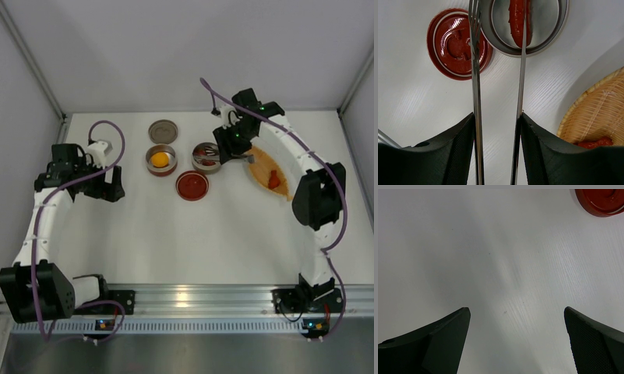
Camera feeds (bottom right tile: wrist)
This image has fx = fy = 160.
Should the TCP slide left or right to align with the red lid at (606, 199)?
right
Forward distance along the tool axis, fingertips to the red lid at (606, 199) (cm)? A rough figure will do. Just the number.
23
